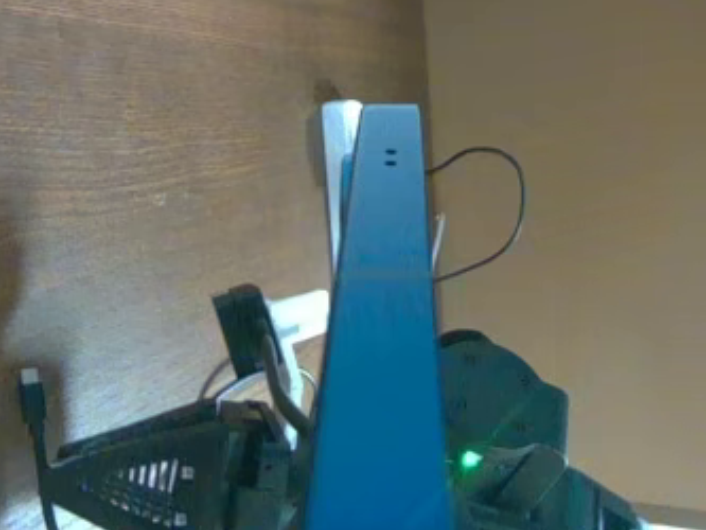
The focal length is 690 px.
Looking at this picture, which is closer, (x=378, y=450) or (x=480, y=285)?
(x=378, y=450)

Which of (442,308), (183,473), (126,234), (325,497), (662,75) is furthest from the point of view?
(442,308)

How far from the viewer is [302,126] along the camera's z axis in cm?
62.5

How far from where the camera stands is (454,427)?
0.281 metres

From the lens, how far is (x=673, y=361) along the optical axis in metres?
0.965

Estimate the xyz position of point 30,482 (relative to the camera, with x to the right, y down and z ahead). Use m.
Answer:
(-0.157, 0.106, 0.345)

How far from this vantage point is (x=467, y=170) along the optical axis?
1.024 m

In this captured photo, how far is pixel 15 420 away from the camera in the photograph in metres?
0.337

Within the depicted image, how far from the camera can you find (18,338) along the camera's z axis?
0.338 m

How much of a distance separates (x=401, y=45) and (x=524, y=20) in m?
0.194

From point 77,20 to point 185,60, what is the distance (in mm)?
95

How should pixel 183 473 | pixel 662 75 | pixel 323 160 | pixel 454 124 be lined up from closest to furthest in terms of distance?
1. pixel 183 473
2. pixel 323 160
3. pixel 662 75
4. pixel 454 124

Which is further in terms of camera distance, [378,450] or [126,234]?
[126,234]

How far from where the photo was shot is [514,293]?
103.4 centimetres

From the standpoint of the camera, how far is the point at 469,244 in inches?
41.27

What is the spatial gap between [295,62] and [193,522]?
1.395ft

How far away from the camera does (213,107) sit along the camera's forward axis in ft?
1.621

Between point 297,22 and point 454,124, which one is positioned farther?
point 454,124

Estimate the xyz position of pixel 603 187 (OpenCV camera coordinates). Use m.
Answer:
(0.353, -0.109, 0.949)

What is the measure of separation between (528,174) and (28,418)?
31.27 inches

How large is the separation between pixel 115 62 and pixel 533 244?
2.404 feet

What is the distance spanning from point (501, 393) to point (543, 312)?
75.8cm

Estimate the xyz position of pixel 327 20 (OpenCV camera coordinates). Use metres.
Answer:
(-0.024, -0.239, 0.675)
